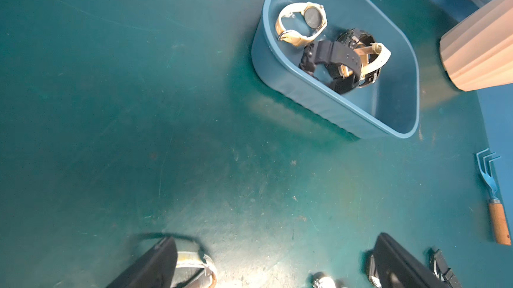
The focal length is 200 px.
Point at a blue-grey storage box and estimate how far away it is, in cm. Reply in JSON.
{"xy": [362, 113], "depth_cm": 21.8}
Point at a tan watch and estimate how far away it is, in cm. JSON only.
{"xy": [313, 12], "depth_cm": 26.5}
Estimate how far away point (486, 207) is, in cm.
44.3
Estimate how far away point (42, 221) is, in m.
0.137
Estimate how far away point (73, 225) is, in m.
0.143
